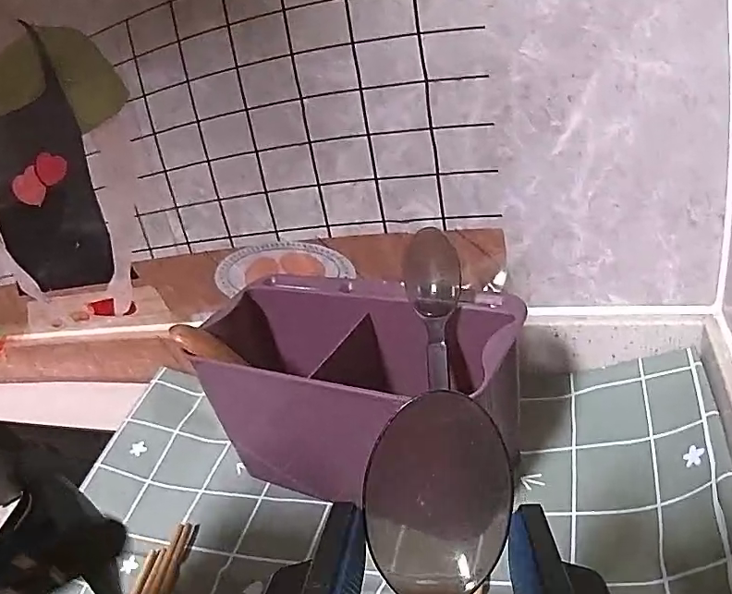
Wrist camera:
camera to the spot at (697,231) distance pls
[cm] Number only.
31.6
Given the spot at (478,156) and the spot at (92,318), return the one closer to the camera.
spot at (478,156)
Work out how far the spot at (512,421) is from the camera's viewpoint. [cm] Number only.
30.2
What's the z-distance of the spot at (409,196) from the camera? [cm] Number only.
36.5
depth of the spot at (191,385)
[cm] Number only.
47.1
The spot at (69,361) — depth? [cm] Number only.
53.1
